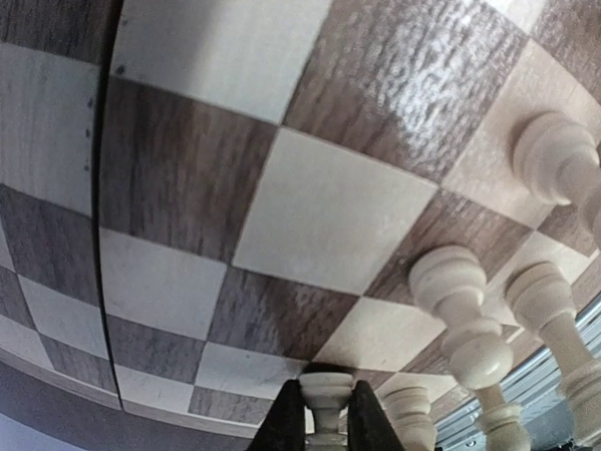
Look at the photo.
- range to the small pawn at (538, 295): 0.068 m
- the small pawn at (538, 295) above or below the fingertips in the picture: above
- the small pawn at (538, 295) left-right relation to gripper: right
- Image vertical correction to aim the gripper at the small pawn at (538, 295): up
